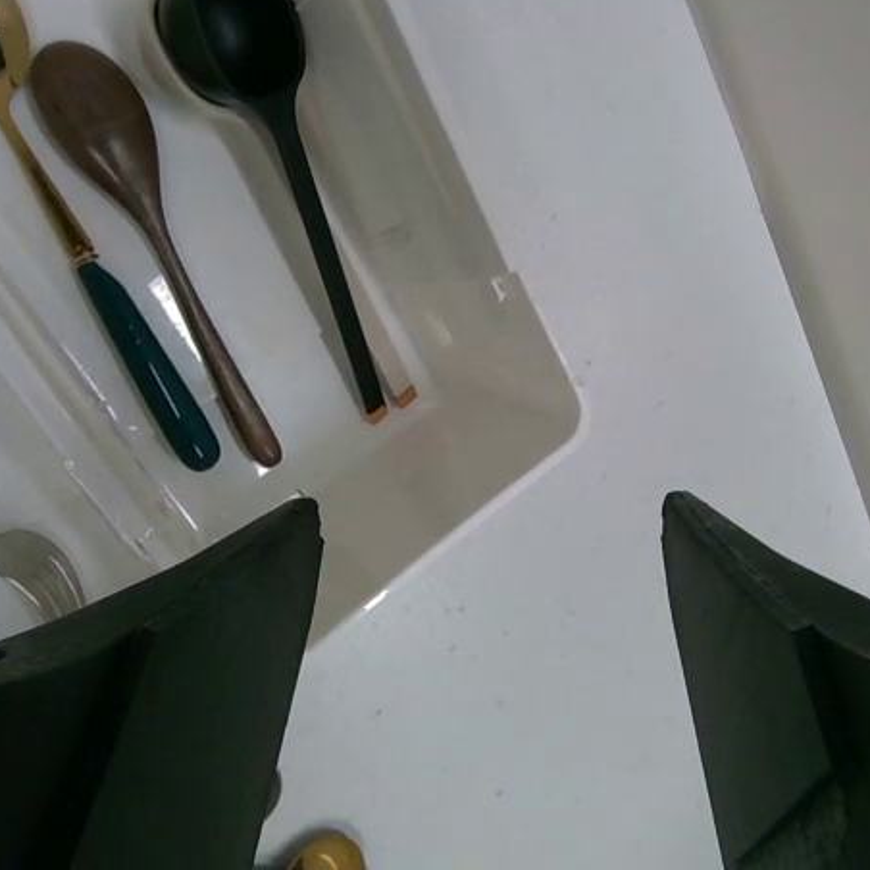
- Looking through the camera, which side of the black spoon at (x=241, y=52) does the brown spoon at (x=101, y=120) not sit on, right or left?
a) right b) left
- a
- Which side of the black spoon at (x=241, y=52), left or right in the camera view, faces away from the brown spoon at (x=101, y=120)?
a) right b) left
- a
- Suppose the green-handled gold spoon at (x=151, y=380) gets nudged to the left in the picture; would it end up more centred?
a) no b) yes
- a
